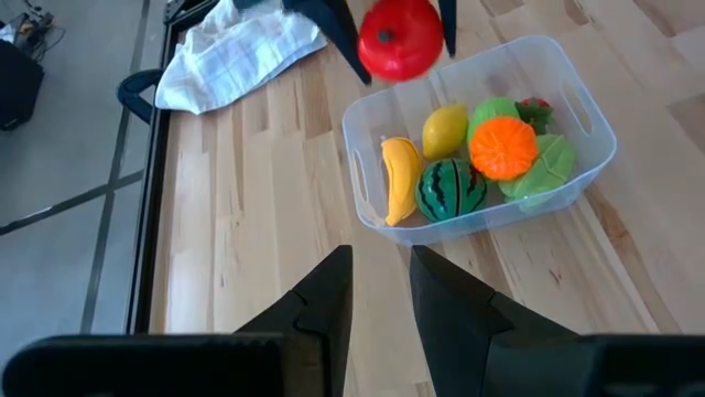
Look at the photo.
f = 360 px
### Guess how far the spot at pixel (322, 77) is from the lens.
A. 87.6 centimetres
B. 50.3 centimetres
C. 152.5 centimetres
B

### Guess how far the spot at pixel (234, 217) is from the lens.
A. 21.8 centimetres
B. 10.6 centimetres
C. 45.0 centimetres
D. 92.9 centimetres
C

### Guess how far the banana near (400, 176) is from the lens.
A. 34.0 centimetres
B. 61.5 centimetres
A

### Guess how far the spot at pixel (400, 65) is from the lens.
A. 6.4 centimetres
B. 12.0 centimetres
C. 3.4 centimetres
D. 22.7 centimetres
D

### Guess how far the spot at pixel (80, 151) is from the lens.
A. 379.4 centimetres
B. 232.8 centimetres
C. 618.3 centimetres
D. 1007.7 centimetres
B

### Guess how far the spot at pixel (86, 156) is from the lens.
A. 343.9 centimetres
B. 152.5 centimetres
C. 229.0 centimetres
C

